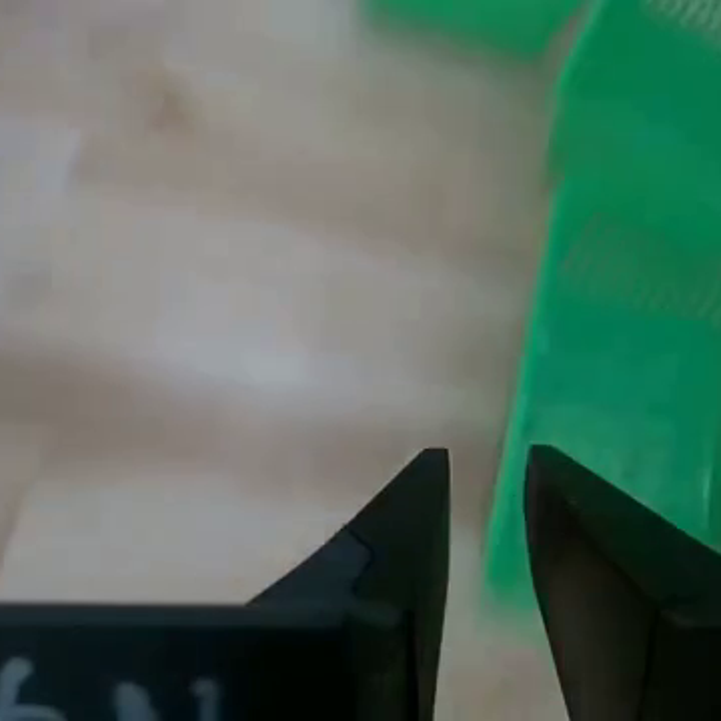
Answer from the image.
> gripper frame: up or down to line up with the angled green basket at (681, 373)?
down
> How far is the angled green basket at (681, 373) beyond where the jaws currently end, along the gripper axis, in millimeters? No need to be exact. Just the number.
158
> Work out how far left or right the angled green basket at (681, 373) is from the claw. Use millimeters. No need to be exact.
right 96
